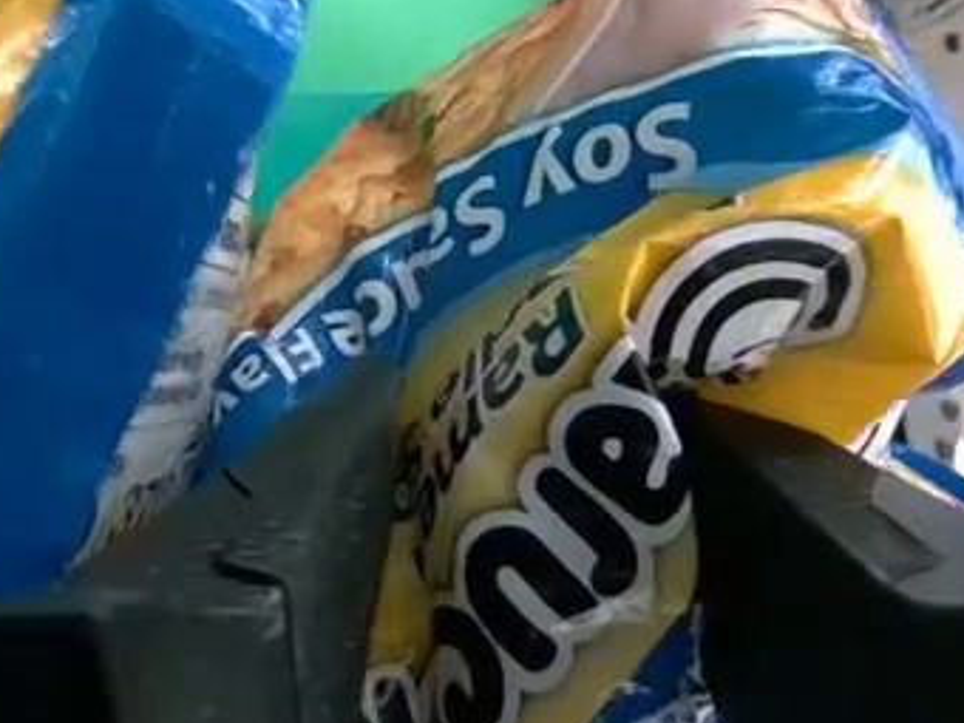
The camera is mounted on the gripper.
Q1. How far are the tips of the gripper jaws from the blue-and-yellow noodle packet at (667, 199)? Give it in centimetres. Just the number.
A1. 3.1

